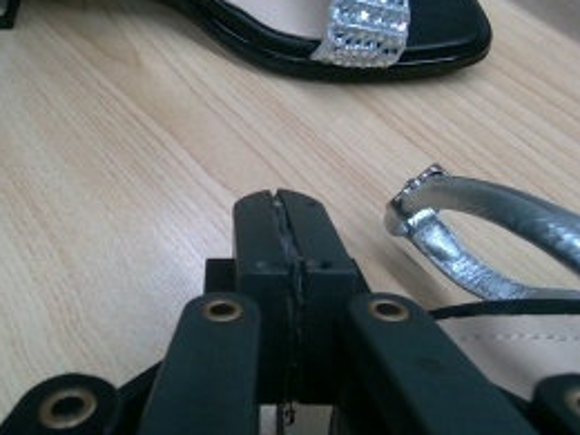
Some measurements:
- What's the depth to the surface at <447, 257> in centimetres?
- 12.9 centimetres
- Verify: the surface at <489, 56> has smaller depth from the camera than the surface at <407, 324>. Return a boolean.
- False
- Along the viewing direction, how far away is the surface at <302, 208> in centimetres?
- 10.3 centimetres
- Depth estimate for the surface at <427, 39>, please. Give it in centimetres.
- 18.4 centimetres
